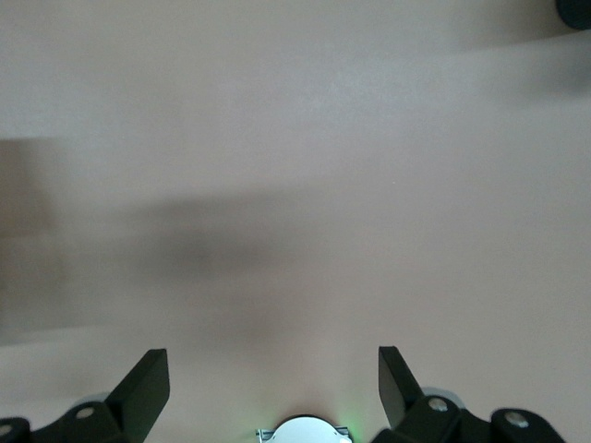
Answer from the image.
How far off is the spot at (265, 163) from whoever took this picture?
A: 60.0 cm
B: 42.7 cm
A
How far off is the spot at (288, 257) from whoever took this picture?
A: 100.9 cm
B: 159.0 cm
C: 40.6 cm
D: 64.0 cm
D
How far off is the spot at (430, 390) from whoever took this picture?
A: 70.3 cm
B: 38.4 cm
C: 128.7 cm
A
How far off is the spot at (207, 41) from whoever took this picture?
A: 29.7 cm
B: 193.4 cm
C: 103.6 cm
D: 55.5 cm
D
How far off is the spot at (52, 31) from whoever took this picture?
A: 55.2 cm
B: 15.2 cm
C: 29.0 cm
A
How far off is the spot at (100, 147) from whoever took this picture?
A: 106.6 cm
B: 59.6 cm
B
What's the z-distance of the spot at (408, 172) from the camera?
A: 60.1 cm
B: 30.4 cm
A
Say how far the spot at (430, 390) is from the spot at (288, 257).
A: 39.6 cm
B: 21.9 cm
A
